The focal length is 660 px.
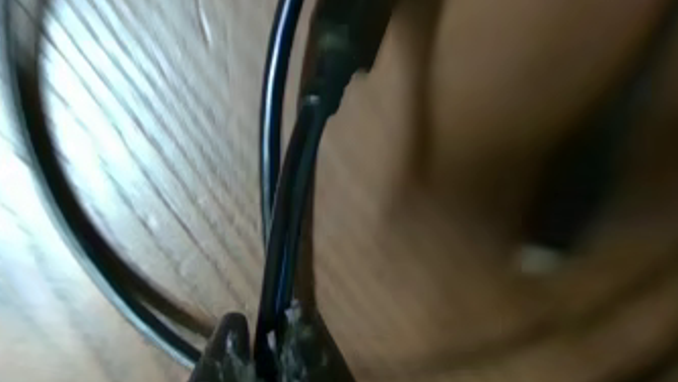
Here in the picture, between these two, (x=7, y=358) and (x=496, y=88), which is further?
(x=7, y=358)

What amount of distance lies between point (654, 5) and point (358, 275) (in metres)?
0.075

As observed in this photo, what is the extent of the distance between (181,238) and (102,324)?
0.098 ft

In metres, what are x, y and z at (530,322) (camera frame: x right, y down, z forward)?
(0.039, 0.027, 0.143)

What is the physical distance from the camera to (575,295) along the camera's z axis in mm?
141

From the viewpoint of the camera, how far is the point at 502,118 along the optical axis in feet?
0.427

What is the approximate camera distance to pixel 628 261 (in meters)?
0.138

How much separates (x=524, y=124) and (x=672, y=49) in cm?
2.8

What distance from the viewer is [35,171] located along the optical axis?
0.138 meters

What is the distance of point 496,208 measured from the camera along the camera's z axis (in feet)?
0.446

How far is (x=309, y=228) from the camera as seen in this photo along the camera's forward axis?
0.139 m

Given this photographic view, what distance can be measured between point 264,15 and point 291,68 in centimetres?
1.1

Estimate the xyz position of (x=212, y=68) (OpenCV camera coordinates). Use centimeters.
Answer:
(-2.6, -2.5, 12.9)

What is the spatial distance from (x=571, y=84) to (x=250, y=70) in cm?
6.1

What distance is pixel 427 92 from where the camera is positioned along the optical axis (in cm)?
12.9

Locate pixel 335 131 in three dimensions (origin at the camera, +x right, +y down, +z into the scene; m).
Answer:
(-0.001, -0.012, 0.132)

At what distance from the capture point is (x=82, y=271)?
0.145 m

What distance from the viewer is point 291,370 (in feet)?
0.255

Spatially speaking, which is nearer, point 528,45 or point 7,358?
point 528,45

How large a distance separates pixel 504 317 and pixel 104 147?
0.299ft
